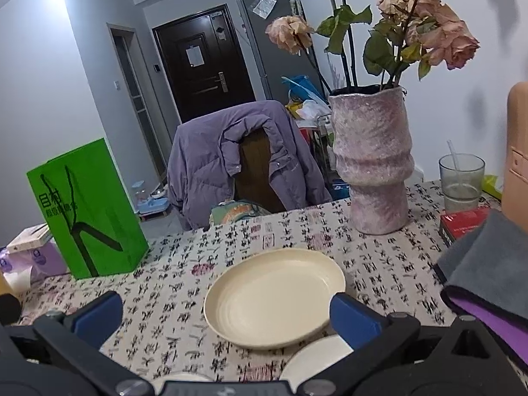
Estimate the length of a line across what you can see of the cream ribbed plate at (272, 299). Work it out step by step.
Actual size ≈ 20.5 cm
Edge pixels: (207, 321), (343, 276)
Size in pixels = √((343 - 207)² + (321 - 276)²) = 143 px
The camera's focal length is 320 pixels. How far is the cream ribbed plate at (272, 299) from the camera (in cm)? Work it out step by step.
Depth = focal length × actual size / size in pixels = 320 × 20.5 / 143 = 45.9 cm
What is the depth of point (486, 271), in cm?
27.8
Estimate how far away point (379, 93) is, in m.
0.404
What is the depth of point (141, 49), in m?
3.880
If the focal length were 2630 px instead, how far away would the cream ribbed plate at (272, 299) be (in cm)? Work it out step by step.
Depth = focal length × actual size / size in pixels = 2630 × 20.5 / 143 = 377.0 cm
